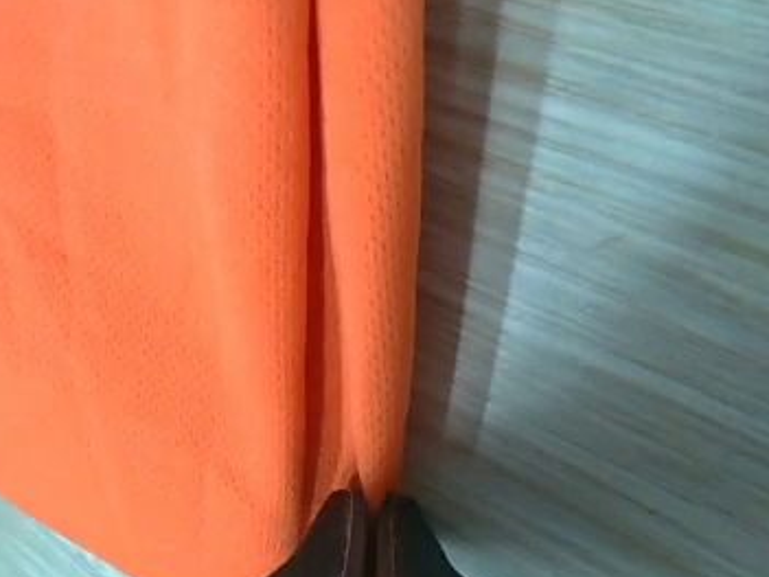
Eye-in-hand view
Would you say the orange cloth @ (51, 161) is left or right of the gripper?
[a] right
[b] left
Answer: [b]
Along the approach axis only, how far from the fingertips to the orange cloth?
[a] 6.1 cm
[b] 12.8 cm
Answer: [a]
